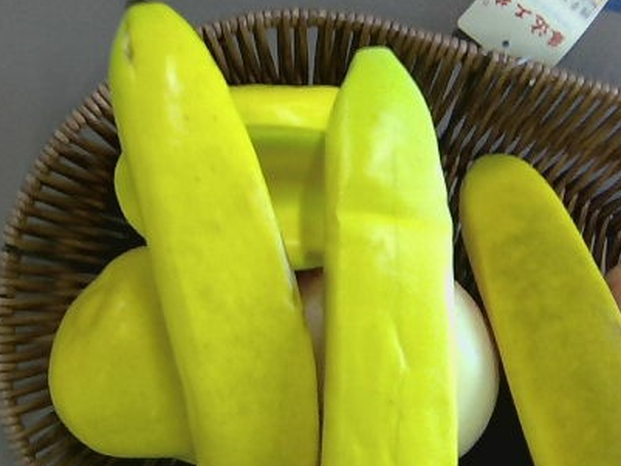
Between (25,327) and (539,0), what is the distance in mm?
243

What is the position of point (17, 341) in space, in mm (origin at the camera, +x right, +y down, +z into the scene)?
(-108, 40, 257)

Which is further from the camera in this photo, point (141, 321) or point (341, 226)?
point (141, 321)

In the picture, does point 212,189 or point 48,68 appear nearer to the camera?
point 212,189

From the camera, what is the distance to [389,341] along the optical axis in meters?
0.188

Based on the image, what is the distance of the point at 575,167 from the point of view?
29.4 centimetres

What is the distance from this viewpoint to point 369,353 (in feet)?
0.613

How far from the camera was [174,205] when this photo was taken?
0.190m

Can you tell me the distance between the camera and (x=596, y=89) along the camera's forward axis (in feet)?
0.875

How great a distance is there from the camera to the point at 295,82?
28.0 cm

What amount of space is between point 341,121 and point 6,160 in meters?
0.161

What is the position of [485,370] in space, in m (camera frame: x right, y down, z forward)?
(0.055, 0.044, 0.234)

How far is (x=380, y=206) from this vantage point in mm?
199

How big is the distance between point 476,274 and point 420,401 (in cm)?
8.0

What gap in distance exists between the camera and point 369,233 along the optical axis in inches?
7.75

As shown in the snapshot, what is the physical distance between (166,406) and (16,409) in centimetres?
6.9

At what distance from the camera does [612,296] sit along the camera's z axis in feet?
0.841

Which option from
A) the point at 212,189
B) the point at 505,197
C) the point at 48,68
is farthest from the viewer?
the point at 48,68

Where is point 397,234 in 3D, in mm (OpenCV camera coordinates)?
(23, 0, 197)

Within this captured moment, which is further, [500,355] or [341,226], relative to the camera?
[500,355]

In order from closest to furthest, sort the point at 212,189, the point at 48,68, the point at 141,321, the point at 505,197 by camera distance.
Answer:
the point at 212,189
the point at 141,321
the point at 505,197
the point at 48,68

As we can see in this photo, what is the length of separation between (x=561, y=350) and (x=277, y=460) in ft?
0.308
